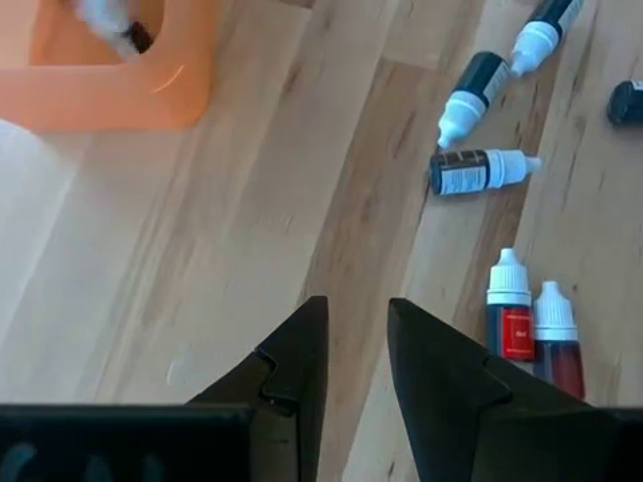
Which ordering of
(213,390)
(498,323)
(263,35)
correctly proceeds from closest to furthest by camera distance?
(213,390), (498,323), (263,35)

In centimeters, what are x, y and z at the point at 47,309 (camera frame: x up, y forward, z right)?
(-3.6, 22.5, -14.3)

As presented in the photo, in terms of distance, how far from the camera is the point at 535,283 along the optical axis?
20.1cm

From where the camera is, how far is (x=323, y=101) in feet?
0.760

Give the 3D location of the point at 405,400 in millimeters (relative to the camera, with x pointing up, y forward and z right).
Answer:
(-34, 91, 18)

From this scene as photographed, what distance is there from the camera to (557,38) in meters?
0.212

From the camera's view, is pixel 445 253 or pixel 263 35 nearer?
pixel 445 253

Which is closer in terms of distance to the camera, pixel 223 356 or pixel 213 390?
pixel 213 390

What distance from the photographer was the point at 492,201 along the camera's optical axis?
211 millimetres

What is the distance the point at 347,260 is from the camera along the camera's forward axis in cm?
21.3

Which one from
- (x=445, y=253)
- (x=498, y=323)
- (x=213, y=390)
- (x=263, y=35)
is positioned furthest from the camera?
(x=263, y=35)

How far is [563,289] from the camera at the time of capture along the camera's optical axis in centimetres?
19.9

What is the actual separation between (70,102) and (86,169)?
0.148ft

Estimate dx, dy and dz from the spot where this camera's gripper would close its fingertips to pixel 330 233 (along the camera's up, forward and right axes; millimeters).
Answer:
(24, 107, -7)

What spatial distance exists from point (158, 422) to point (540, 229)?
209 mm

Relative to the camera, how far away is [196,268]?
0.726ft

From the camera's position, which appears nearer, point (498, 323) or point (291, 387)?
point (291, 387)

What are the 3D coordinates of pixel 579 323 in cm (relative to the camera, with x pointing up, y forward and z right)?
(-3.8, 19.5, 11.8)

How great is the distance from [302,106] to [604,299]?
0.575ft

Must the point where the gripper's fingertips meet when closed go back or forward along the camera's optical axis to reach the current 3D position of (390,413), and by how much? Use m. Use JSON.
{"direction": "forward", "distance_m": 0.089}

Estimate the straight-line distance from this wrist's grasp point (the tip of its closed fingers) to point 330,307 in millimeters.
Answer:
102

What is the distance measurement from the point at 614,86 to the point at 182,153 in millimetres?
225

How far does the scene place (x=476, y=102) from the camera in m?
0.206

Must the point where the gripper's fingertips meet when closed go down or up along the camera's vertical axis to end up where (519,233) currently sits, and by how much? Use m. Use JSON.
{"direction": "up", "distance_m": 0.023}

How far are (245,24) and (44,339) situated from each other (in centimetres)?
20.2

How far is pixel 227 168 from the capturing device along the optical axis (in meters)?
0.229

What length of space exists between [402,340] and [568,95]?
19.2cm
